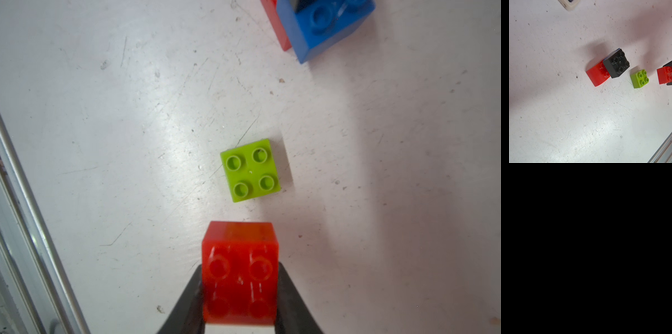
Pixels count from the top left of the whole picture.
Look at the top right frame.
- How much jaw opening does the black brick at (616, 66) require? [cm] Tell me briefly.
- The breadth of the black brick at (616, 66) is about 3.8 centimetres.
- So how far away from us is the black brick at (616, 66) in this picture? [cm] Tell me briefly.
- The distance from the camera to the black brick at (616, 66) is 21.3 centimetres.
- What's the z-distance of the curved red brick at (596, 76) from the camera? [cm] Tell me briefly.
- The camera sees the curved red brick at (596, 76) at a depth of 23.5 centimetres.
